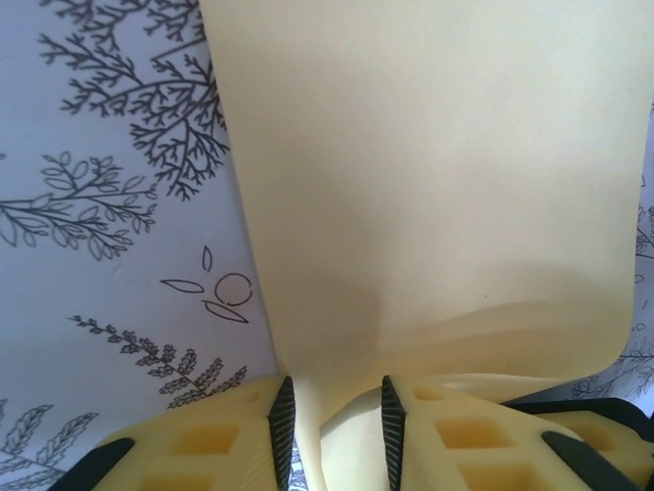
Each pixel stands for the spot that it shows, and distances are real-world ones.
Input: Estimate the distance that separates point (449, 63) and point (327, 252).
Output: ~4.6 cm
Input: Point (264, 237) is how far from the camera?
Output: ~7.9 cm
Input: depth from camera for point (449, 63)
Output: ~8.1 cm
Input: Depth to point (235, 45), please.
Output: ~6.6 cm
Input: what is distance of point (87, 417) to the camera
Output: ~7.7 cm
Input: Let me know the depth of point (327, 252).
Output: ~8.4 cm
Input: So how far away from us is point (415, 38) in this picture?
Output: ~7.7 cm
Input: Based on this photo, what's the distance between point (87, 417) and point (387, 33)?
Output: ~9.4 cm
